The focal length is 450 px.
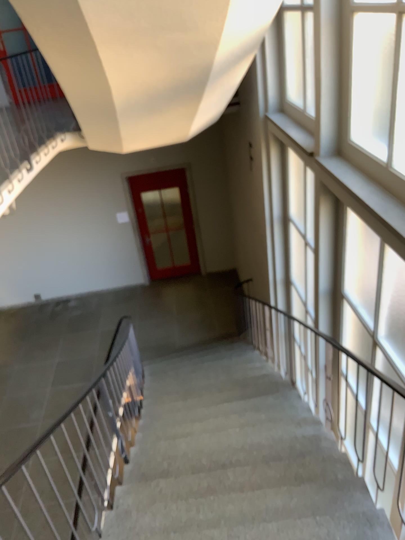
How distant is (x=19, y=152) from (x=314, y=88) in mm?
2691

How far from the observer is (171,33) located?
266 cm

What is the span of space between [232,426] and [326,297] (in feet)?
4.56

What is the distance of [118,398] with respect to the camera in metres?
3.49

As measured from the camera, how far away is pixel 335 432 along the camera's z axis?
3578mm

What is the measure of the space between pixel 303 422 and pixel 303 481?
1004 mm

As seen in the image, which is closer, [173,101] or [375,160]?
[375,160]

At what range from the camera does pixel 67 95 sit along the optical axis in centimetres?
358

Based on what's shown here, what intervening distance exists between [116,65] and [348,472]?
3.02 metres

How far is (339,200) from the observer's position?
3258 mm

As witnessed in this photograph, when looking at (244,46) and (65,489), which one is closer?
(65,489)

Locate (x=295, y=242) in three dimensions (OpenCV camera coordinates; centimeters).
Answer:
(102, -23, 493)

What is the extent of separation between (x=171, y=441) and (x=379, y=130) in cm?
286

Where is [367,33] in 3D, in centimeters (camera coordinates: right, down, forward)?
(101, -141, 278)

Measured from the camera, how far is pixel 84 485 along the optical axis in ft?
8.40

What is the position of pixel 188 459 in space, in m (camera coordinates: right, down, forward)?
(-0.10, 1.48, 3.42)

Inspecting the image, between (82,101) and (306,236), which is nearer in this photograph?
(82,101)

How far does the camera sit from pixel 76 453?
8.17 feet

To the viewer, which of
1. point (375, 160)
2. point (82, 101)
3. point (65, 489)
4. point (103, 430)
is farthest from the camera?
point (82, 101)

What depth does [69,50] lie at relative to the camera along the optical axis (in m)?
2.81

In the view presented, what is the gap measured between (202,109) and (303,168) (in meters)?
1.14

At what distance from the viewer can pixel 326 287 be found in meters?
3.95

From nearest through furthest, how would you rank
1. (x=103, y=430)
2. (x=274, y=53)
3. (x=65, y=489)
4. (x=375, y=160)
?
(x=65, y=489) → (x=375, y=160) → (x=103, y=430) → (x=274, y=53)
